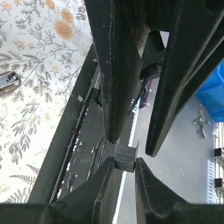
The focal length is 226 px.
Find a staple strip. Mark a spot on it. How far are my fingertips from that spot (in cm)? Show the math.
Where the fingertips would meet: at (123, 159), depth ~ 14.9 cm
Staple strip: at (125, 156), depth ~ 13.3 cm
Ahead = object depth - fingertip depth = 13.3 - 14.9 = -1.6 cm
Right of the fingertips ~ 0.1 cm
Down from the fingertips ~ -0.3 cm
Straight-line distance = sqrt(ahead**2 + right**2 + down**2) = sqrt((-1.6)**2 + 0.1**2 + (-0.3)**2) = 1.6 cm
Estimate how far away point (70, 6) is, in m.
0.48
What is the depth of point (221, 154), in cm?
77.5
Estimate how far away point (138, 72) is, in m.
0.13
